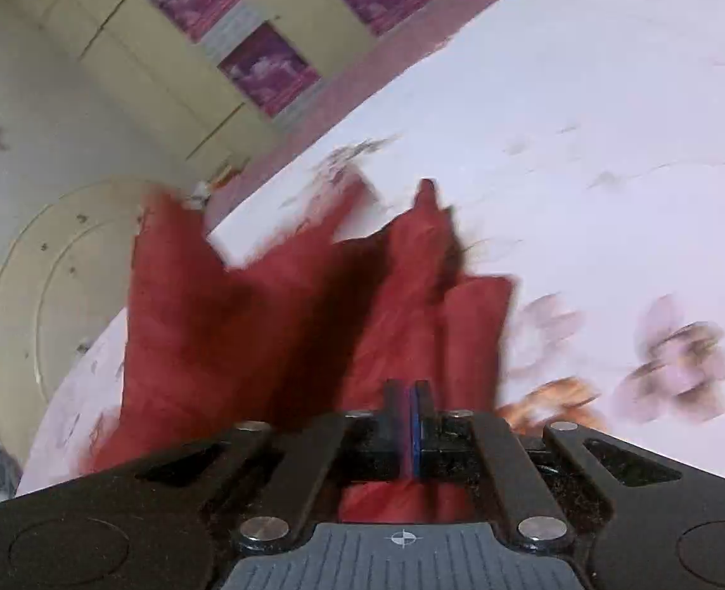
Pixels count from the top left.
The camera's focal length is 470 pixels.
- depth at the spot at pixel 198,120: 2.30 m
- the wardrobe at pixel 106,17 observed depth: 1.84 m
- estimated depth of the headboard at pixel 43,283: 1.42 m
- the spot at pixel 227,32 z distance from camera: 2.00 m
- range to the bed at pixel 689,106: 0.19 m
